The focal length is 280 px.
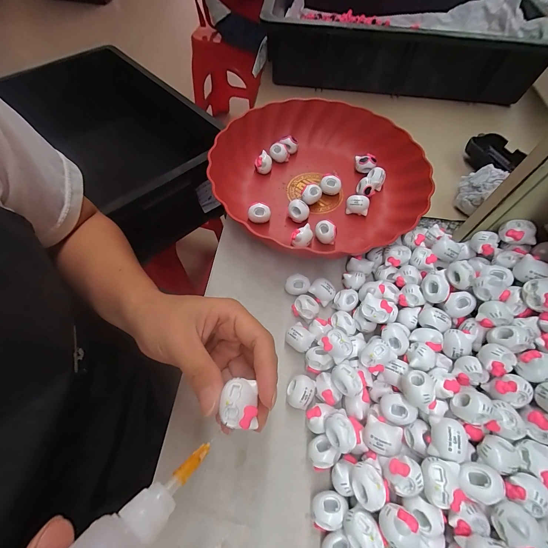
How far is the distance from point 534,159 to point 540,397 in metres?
0.17

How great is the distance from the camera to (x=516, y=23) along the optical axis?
1.598 feet

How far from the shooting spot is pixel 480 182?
1.043ft

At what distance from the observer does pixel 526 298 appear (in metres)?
0.22

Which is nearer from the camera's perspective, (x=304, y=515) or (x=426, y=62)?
(x=304, y=515)

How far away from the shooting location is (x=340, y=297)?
26.7cm

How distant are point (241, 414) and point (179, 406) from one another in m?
0.10

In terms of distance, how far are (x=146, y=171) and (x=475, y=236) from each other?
0.74 m

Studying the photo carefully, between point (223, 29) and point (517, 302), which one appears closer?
point (517, 302)

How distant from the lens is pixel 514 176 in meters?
0.23

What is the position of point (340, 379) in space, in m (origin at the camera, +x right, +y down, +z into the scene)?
(0.052, 0.082, 0.216)

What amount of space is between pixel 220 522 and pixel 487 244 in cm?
31.7

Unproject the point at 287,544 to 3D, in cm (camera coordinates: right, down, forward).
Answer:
(0.9, 18.8, 19.3)

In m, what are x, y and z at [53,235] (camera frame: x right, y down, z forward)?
(-0.209, -0.036, 0.262)

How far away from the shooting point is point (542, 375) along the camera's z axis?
0.19 metres

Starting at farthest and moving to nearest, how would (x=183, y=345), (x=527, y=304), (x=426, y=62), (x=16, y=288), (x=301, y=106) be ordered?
1. (x=426, y=62)
2. (x=301, y=106)
3. (x=527, y=304)
4. (x=16, y=288)
5. (x=183, y=345)

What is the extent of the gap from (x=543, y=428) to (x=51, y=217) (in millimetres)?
416

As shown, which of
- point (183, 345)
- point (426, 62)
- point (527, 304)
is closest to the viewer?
point (183, 345)

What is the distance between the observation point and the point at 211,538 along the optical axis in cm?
19.2

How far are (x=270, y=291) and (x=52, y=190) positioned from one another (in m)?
0.22

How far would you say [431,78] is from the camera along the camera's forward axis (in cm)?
43.9

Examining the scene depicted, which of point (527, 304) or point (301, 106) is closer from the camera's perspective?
point (527, 304)

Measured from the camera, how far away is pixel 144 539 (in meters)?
0.10
